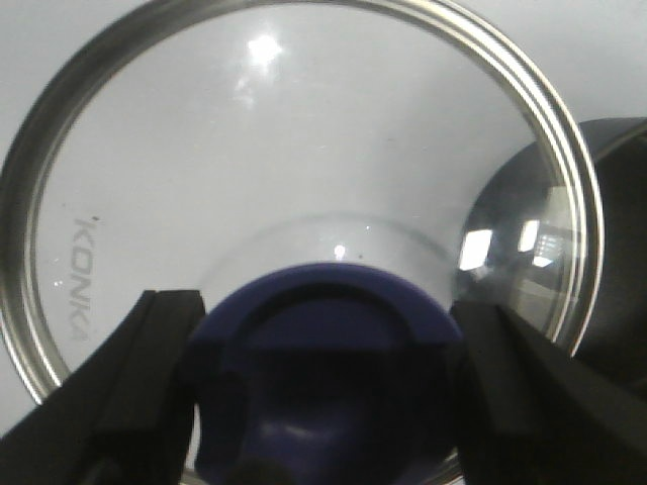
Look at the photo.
Input: How far is the surface at (20, 185) from where the picture was taken?
Output: around 15.2cm
Input: Need to know the nearer one: the surface at (322, 329) or the surface at (442, 302).
Output: the surface at (322, 329)
Input: farther from camera: the surface at (127, 265) or the surface at (176, 382)?
Output: the surface at (127, 265)
Input: Measure the surface at (127, 265) to the surface at (20, 185), straight line.
Output: around 13.0cm
Input: Which of the two, the surface at (281, 462) or the surface at (479, 71), is further from the camera?
Output: the surface at (479, 71)
Input: how far between the surface at (442, 302) and the surface at (479, 71)
Output: around 12.9cm
Input: distance the surface at (281, 462) and the surface at (322, 329)
Output: around 2.6cm
